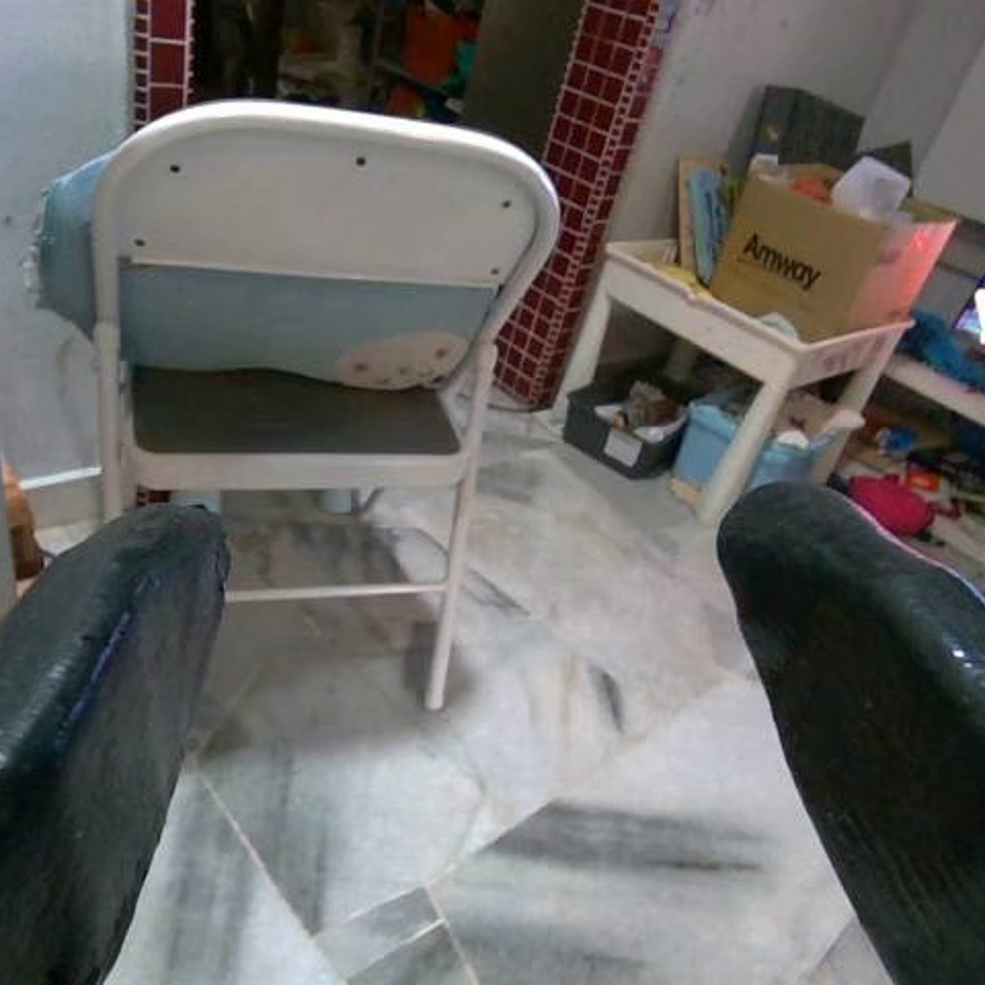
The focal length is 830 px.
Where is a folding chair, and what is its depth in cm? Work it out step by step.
Location: (306, 310)
Edges: (79, 329), (484, 427)
Span in pixels = √((484 - 79)² + (427 - 329)²) = 417 px
Physical span ≈ 45.5 cm
Distance = focal length · physical span / span in pixels = 830 · 45.5 / 417 = 90.6 cm
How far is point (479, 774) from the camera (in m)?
1.069
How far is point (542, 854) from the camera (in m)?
0.994
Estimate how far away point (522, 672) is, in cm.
123.3
